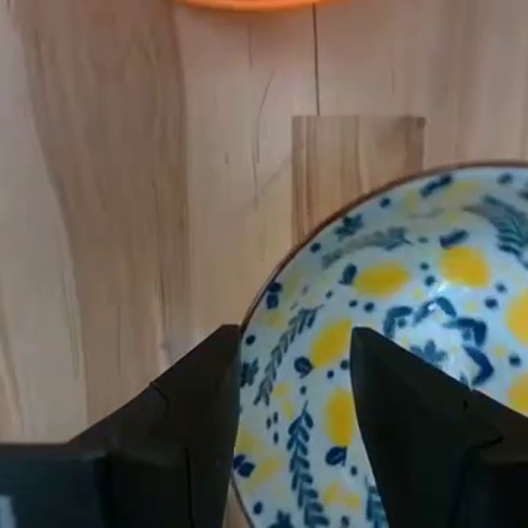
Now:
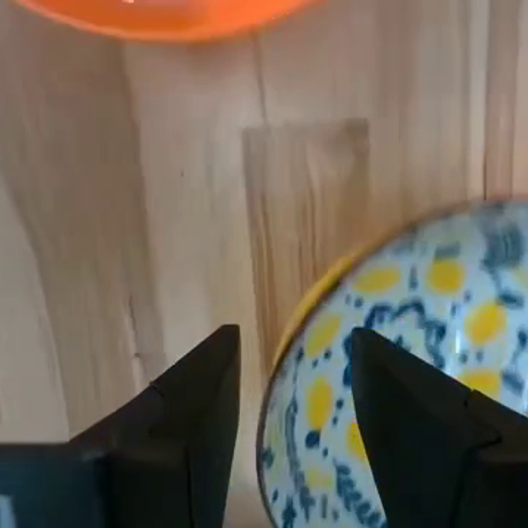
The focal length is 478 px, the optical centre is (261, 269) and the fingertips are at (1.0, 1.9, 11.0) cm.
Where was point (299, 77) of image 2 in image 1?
[356, 61]
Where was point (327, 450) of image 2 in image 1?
[355, 469]
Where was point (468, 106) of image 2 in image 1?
out of view
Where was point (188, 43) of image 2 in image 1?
[245, 12]
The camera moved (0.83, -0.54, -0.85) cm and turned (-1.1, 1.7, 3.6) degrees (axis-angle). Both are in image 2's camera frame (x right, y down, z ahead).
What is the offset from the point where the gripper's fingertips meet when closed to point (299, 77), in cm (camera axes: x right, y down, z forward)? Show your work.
Same point in image 1: (356, 61)
Lens distortion: small
Corrected for the turn = (356, 61) rotated by (1.1, -1.7, -3.6) degrees = (329, 46)
Disparity in y = 46 - 77 = -31 px
Pixels from centre = 46 - 269 = -223 px
Depth = (focal length * move down - pixels from centre * move ahead) / disparity = (478 * (-0.54) - (-223) * (-0.85)) / (-31) = (-258.12 - 189.55) / (-31) = -447.67 / (-31) = 14.4 cm
Right of the camera = (x - centre x) * depth / focal length = (299 - 261) * 14.4 / 478 = 1.1 cm
Down from the camera = (y - centre y) * depth / focal length = (77 - 269) * 14.4 / 478 = -5.8 cm
Offset = (right, down, depth) - fingertips = (1.1, -5.8, 14.4) - (1.0, 1.9, 11.0) = (0.1, -7.7, 3.4) cm
Between the fingers? no
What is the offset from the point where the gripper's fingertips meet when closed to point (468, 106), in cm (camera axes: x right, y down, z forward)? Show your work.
Same point in image 1: out of view, so can't triangulate
Estimated depth ≈ 16.7 cm
Right of the camera = (x - centre x) * depth / focal length = (468 - 261) * 16.7 / 478 = 7.2 cm
Down from the camera = (y - centre y) * depth / focal length = (106 - 269) * 16.7 / 478 = -5.7 cm
Offset = (right, down, depth) - fingertips = (7.2, -5.7, 16.7) - (1.0, 1.9, 11.0) = (6.2, -7.6, 5.7) cm
Between the fingers? no
